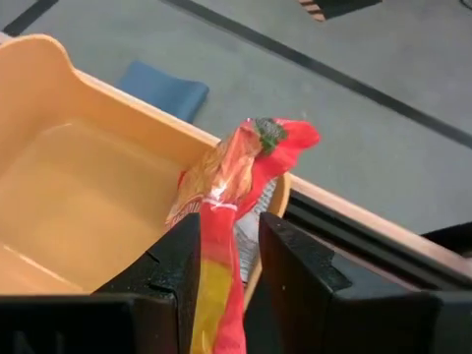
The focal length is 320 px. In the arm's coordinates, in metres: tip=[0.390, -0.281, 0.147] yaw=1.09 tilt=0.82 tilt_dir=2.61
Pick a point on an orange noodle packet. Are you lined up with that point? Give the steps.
Orange noodle packet: at (223, 212)
Going straight down, the gripper lands at: (231, 241)
Offset right in the image: about -0.002 m
Offset up in the image: about 0.011 m
Image right, in the arm's axes = (cos(yaw), sin(yaw)) = (cos(1.09), sin(1.09)) = (0.462, 0.887)
Image up, in the arm's axes = (-sin(yaw), cos(yaw)) = (-0.887, 0.462)
Move = offset right * image right + offset up * image up = -0.002 * (0.462, 0.887) + 0.011 * (-0.887, 0.462) = (-0.011, 0.003) m
New position = tip + move = (0.390, -0.281) + (-0.011, 0.003) = (0.379, -0.278) m
Distance to move = sqrt((-0.011)^2 + 0.003^2) = 0.011 m
Lined up (within 0.02 m)? 0.011 < 0.02, so yes
